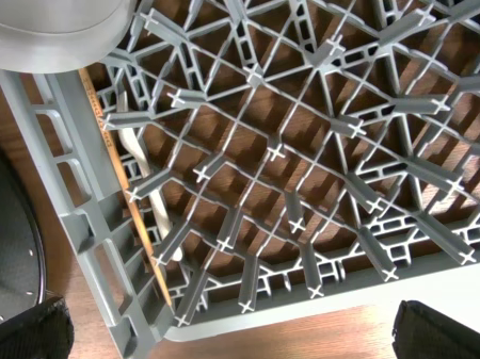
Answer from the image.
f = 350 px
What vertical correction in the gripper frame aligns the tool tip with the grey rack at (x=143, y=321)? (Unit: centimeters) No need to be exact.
Down 16 centimetres
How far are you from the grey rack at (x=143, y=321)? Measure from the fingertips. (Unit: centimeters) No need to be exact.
Around 24 centimetres
